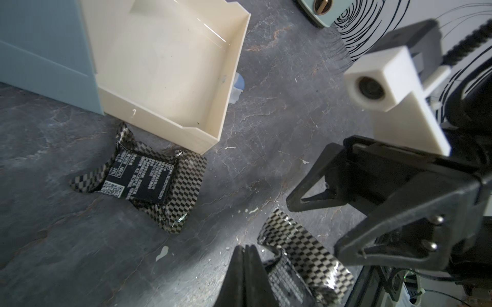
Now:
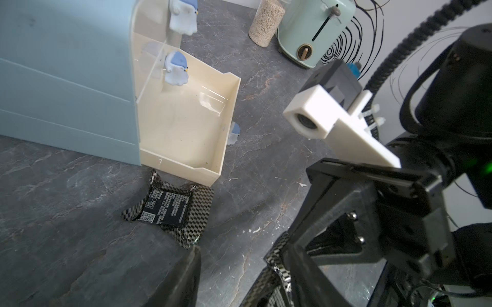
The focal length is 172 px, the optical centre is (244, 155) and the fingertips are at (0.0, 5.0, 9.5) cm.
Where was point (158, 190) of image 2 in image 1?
[129, 152]
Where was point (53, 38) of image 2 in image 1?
out of view
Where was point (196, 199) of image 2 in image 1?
[183, 169]
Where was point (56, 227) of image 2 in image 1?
out of view
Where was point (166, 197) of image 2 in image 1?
[142, 164]
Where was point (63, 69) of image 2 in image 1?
out of view
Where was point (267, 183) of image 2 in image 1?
[269, 156]
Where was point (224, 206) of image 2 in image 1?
[217, 180]
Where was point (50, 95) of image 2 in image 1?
out of view
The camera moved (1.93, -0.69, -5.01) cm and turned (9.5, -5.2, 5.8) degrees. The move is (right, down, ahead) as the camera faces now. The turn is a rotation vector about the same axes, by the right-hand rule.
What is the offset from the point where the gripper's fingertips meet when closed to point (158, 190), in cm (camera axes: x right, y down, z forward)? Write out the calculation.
Match in image 1: (129, 152)
Lens distortion: small
Corrected for the turn = (129, 152) rotated by (-9.5, 5.2, -5.8) degrees = (150, 191)
Shift in x = 150 - 158 = -8 px, too small to triangulate
Depth: about 18.8 cm
Right of the camera: about -9.4 cm
Down from the camera: about 3.6 cm
Offset = (right, down, depth) - fingertips = (-9.4, 3.6, 18.8) - (0.0, 5.0, 9.5) = (-9.4, -1.4, 9.3) cm
Between the fingers? no
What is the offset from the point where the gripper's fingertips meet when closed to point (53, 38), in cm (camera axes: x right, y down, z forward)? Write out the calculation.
Match in image 1: out of view, so can't triangulate
Depth: about 8.6 cm
Right of the camera: about -9.6 cm
Down from the camera: about -5.5 cm
Offset = (right, down, depth) - fingertips = (-9.6, -5.5, 8.6) - (0.0, 5.0, 9.5) = (-9.6, -10.5, -0.9) cm
Between the fingers? no
